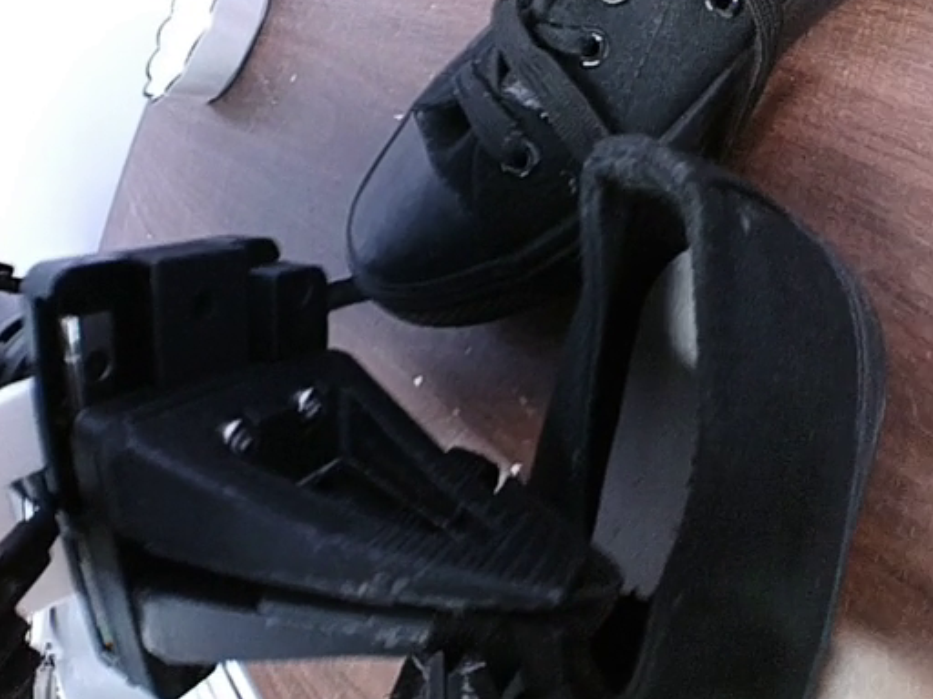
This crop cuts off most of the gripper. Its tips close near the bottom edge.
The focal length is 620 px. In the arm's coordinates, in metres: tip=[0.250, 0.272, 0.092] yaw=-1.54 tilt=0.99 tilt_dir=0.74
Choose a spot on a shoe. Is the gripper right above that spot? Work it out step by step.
Shoe: at (655, 24)
Spot straight below the gripper: (659, 608)
Gap right in the picture ≈ 0.039 m
Gap up in the picture ≈ 0.130 m
Picture right, in the arm's axes = (cos(yaw), sin(yaw)) = (cos(-1.54), sin(-1.54)) = (0.031, -1.000)
Picture up, in the arm's axes = (-sin(yaw), cos(yaw)) = (1.000, 0.031)
Move = gap right · picture right + gap up · picture up = 0.039 · (0.031, -1.000) + 0.130 · (1.000, 0.031) = (0.131, -0.035) m
New position = tip + move = (0.250, 0.272) + (0.131, -0.035) = (0.381, 0.237) m
Distance to move = √(0.131² + (-0.035)²) = 0.136 m
Lined up (within 0.02 m)? 0.136 ≥ 0.02, so no
